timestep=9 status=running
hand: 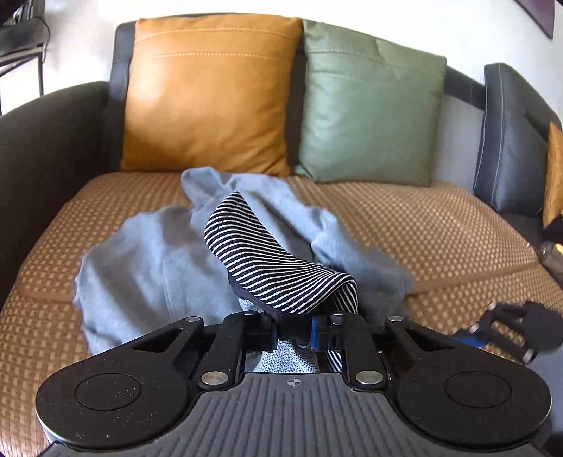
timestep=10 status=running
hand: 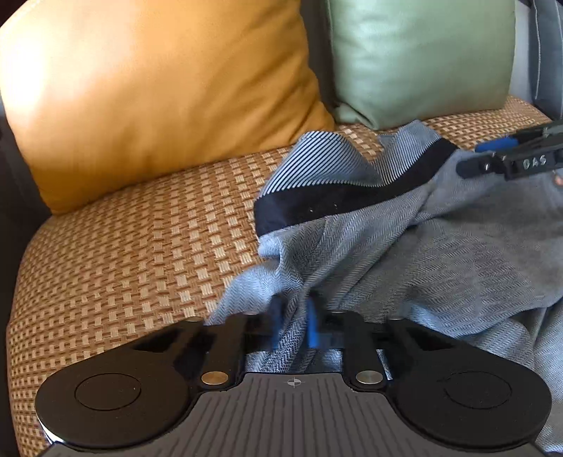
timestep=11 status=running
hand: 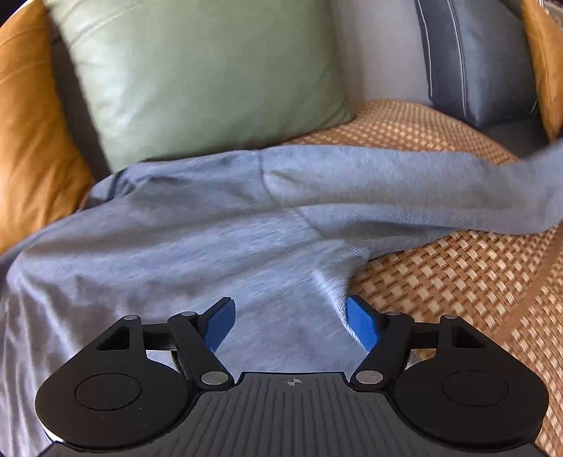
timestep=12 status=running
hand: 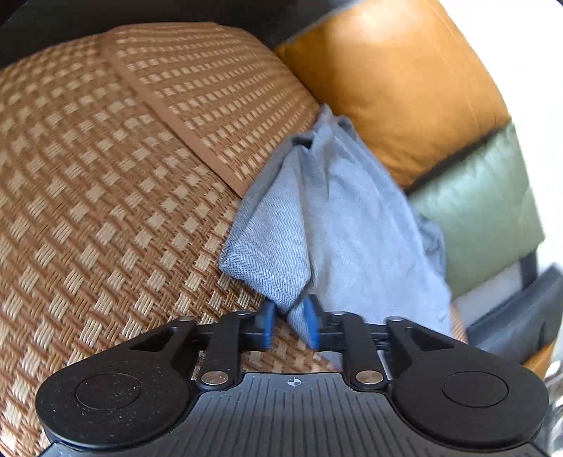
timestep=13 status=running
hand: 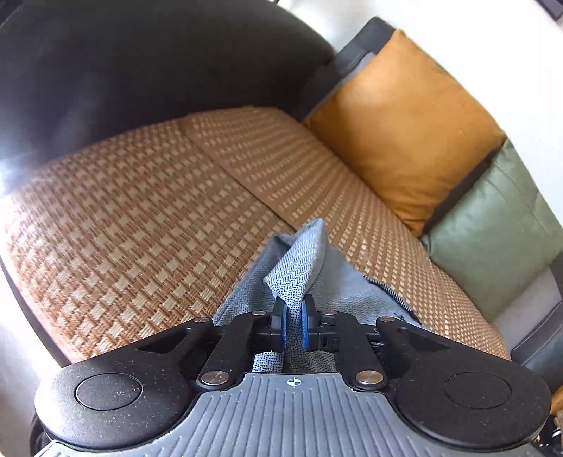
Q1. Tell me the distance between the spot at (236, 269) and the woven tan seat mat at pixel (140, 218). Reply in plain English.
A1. The segment joining the spot at (236, 269) and the woven tan seat mat at pixel (140, 218) has a length of 100mm.

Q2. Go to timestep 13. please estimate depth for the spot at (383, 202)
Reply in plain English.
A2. Measured from the camera, the spot at (383, 202) is 626mm away.

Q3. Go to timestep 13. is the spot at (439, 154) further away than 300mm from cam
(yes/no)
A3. Yes.

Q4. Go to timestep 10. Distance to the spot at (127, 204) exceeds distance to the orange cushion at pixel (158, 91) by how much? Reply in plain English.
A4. Compared with the orange cushion at pixel (158, 91), the spot at (127, 204) is farther from the lens by 54mm.

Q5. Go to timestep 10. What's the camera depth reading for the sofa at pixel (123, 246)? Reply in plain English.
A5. From the lens, the sofa at pixel (123, 246) is about 208mm away.

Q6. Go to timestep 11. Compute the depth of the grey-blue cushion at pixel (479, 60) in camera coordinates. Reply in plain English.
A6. The grey-blue cushion at pixel (479, 60) is at a depth of 320mm.

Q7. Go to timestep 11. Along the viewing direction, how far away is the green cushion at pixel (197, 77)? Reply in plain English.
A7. The depth of the green cushion at pixel (197, 77) is 272mm.

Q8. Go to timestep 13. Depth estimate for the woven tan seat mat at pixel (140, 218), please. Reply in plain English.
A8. Seen from the camera, the woven tan seat mat at pixel (140, 218) lies at a depth of 203mm.

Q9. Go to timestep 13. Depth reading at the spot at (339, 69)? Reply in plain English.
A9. The z-distance from the camera to the spot at (339, 69) is 621mm.

